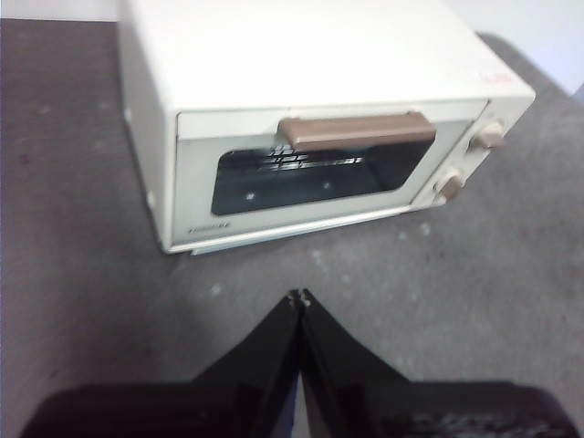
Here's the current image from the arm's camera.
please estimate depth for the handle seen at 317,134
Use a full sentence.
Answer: Along the camera's viewing axis, the handle seen at 317,134 is 304 millimeters out.
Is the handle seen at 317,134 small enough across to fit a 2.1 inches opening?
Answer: yes
